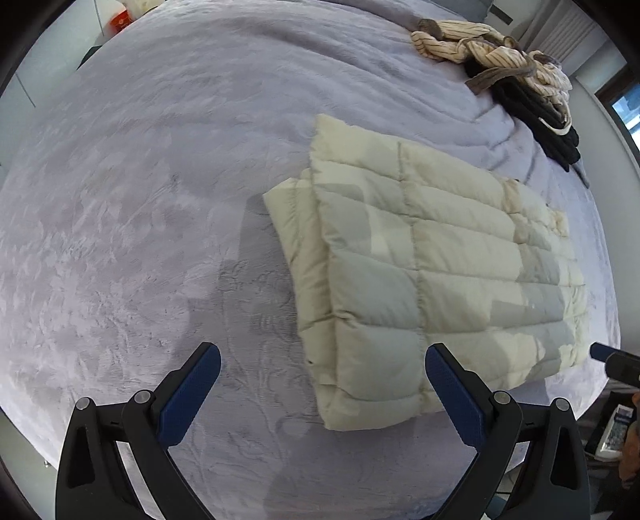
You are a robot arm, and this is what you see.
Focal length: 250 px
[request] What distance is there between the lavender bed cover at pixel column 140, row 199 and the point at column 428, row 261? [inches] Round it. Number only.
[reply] 11
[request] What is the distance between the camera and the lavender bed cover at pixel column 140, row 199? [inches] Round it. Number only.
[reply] 8
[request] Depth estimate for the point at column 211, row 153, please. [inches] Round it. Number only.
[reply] 9
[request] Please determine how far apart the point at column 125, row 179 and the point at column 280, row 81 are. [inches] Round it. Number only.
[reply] 10
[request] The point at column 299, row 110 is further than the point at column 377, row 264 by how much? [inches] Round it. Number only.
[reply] 5
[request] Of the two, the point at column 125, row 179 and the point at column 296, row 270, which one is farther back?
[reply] point at column 125, row 179
